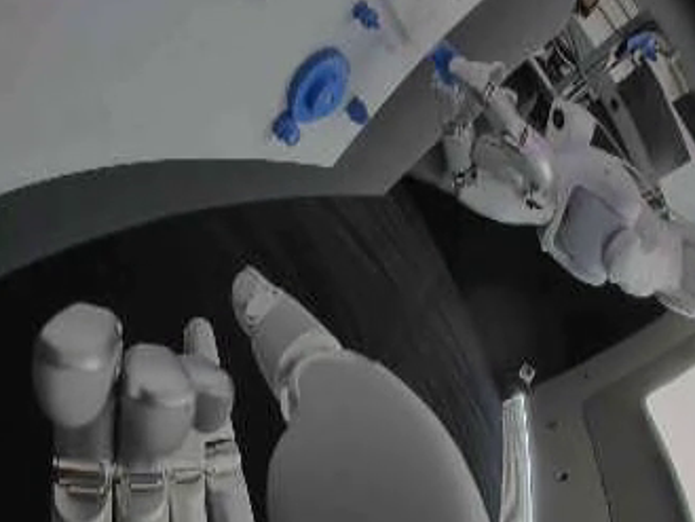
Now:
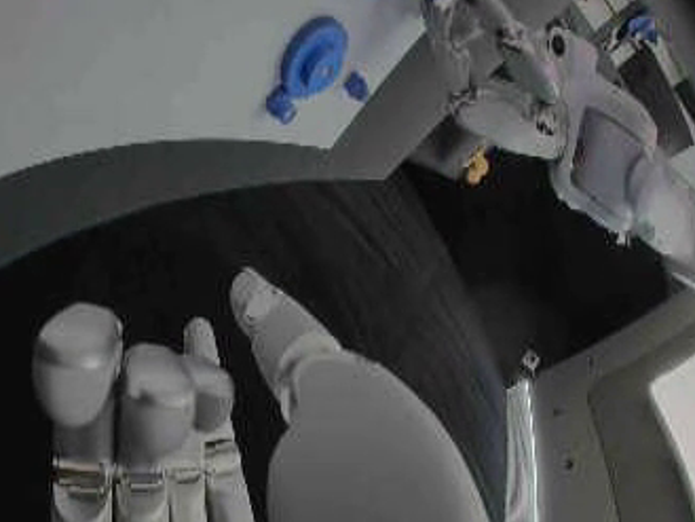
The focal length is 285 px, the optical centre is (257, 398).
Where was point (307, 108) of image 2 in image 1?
[311, 131]
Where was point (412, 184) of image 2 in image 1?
[411, 197]
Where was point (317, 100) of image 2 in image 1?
[321, 124]
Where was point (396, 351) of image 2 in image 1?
[392, 362]
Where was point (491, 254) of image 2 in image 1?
[488, 268]
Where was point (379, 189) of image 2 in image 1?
[378, 203]
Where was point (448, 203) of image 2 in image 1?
[446, 217]
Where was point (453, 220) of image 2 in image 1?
[451, 234]
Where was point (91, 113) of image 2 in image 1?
[118, 132]
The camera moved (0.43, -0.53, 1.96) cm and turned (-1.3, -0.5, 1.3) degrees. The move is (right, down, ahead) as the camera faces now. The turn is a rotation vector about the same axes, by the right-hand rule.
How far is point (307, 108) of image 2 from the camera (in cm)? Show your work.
Same point in image 1: (311, 131)
Lens distortion: too large to triangulate
Depth ≈ 22.1 cm
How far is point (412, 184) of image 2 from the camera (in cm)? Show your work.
Same point in image 1: (411, 197)
Lens distortion: too large to triangulate
Depth ≈ 191.7 cm
